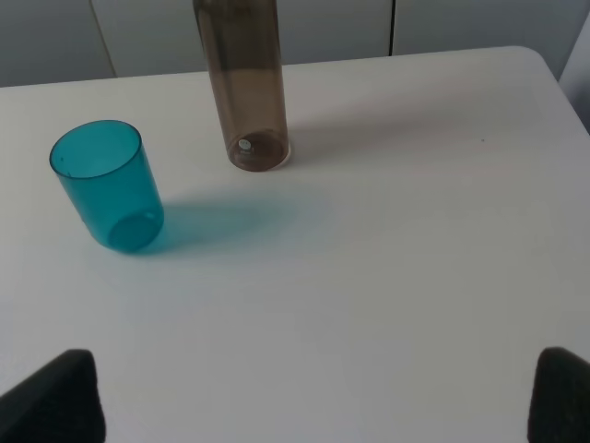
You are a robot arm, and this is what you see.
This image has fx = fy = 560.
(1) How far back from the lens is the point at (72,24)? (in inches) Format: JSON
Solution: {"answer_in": 30.1}
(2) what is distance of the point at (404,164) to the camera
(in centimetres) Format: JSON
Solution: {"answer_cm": 54.9}
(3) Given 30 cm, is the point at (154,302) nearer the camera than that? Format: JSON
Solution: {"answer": false}
